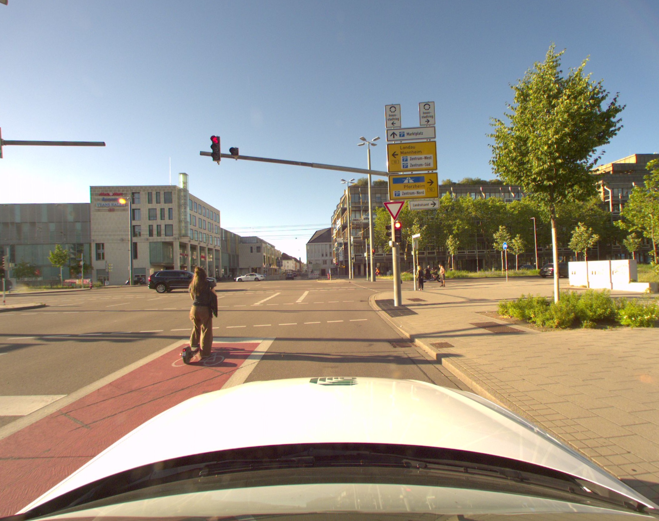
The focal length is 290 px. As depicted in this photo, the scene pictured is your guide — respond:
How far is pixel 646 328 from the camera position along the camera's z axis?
5582 millimetres

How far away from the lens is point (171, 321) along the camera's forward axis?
28.9 feet

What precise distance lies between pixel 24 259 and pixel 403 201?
8129cm

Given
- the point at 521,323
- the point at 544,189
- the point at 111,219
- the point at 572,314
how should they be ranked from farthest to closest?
the point at 111,219 > the point at 544,189 > the point at 521,323 > the point at 572,314

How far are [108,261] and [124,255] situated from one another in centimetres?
343

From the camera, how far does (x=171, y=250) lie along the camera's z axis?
65.9m

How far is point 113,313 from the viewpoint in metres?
10.7

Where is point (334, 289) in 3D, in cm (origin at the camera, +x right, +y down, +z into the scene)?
(40, 210, 2053)

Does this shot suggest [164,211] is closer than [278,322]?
No

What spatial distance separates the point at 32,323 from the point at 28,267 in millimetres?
68699

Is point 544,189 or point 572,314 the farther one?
point 544,189

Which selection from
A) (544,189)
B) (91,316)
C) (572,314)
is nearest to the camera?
(572,314)

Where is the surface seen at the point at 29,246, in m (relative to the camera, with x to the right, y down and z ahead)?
(-61.97, -2.73, 59.32)

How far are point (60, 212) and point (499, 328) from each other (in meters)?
81.4

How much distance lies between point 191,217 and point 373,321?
71.4m

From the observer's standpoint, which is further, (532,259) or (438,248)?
(532,259)

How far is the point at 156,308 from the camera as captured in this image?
468 inches

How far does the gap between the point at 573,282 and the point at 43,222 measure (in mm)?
85993

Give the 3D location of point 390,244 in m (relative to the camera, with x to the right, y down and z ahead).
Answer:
(13.19, -3.33, 62.31)

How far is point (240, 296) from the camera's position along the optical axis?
17228 mm

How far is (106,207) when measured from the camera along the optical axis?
60.7 meters

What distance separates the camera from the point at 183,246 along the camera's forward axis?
71.4 metres

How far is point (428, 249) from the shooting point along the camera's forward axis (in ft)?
226
